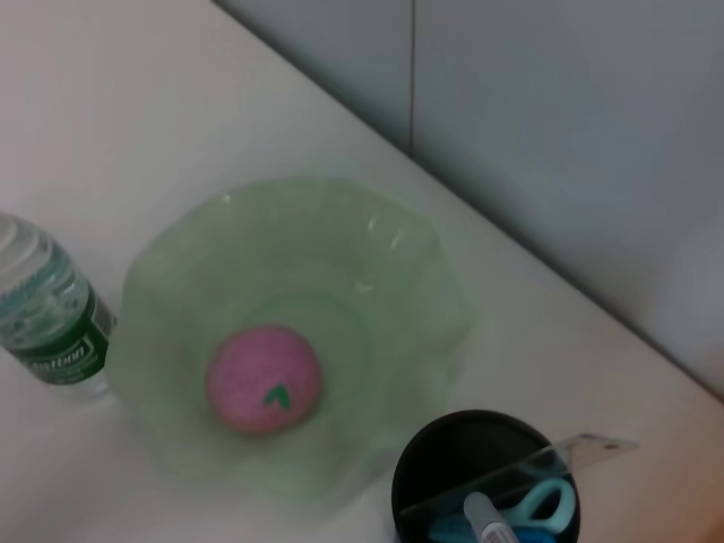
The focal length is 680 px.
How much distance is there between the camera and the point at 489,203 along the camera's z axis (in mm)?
515

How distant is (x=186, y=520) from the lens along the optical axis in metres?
0.40

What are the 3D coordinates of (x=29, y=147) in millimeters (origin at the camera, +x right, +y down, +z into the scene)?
(-277, -103, 563)

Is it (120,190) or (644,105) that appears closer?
(644,105)

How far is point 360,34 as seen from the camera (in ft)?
1.69

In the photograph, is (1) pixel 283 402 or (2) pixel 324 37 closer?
(1) pixel 283 402

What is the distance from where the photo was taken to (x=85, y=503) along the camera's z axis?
409mm

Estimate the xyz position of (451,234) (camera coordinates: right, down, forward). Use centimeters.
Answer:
(6.0, -2.9, 50.5)

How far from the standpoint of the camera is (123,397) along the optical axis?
387 millimetres

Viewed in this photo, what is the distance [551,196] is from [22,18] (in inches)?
20.74

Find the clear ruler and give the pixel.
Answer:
(566,456)

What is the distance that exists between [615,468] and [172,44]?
1.665 ft

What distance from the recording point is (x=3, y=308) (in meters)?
0.35

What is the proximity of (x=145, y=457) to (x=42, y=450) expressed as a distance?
2.53 inches

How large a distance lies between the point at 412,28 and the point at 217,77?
214mm

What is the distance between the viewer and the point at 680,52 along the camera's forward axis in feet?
1.05

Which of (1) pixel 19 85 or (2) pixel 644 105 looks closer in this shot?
(2) pixel 644 105

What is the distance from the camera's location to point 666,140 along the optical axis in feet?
1.16
